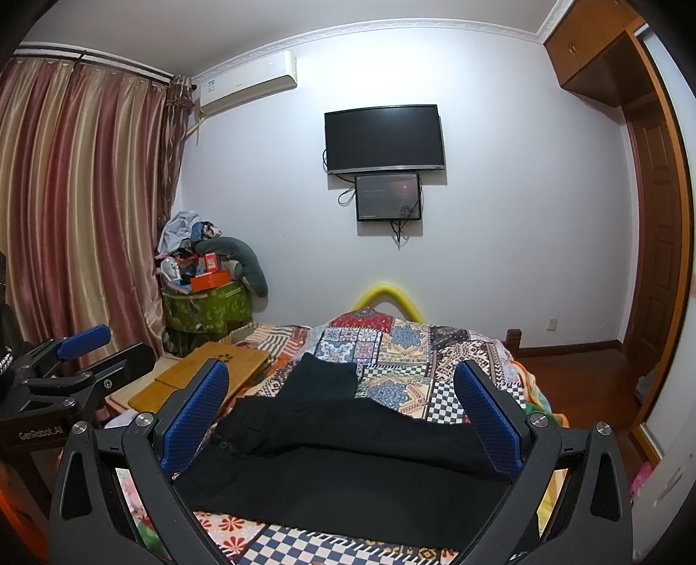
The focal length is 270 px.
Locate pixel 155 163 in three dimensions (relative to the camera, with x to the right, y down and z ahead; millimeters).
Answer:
(-1447, -916, 1519)

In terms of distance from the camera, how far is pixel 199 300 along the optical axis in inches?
60.60

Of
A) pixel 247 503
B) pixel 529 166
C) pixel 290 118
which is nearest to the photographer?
pixel 247 503

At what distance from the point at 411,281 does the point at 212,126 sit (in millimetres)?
1960

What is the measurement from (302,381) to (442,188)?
1358 mm

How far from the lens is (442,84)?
52.34 inches

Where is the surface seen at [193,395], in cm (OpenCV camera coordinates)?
(-5.7, 4.1, 8.1)

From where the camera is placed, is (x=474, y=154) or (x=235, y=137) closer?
(x=474, y=154)

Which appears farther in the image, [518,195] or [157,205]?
[157,205]

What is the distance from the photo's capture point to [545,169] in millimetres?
1311

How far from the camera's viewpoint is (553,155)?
1270 millimetres

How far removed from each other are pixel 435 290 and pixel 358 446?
1.40 meters

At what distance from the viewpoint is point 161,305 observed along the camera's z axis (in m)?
1.61

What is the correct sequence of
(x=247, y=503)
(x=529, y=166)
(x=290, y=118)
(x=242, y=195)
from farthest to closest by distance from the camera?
(x=242, y=195), (x=290, y=118), (x=529, y=166), (x=247, y=503)

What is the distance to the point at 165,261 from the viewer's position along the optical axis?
65.33 inches

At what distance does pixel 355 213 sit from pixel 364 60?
112.8 centimetres

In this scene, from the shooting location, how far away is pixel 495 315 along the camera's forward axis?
162.0 cm

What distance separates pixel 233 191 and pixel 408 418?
6.196 feet

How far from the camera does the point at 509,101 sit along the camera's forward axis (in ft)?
4.11

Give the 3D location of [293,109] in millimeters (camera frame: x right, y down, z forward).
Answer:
(-373, -1214, 1576)

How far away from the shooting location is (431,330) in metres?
0.95
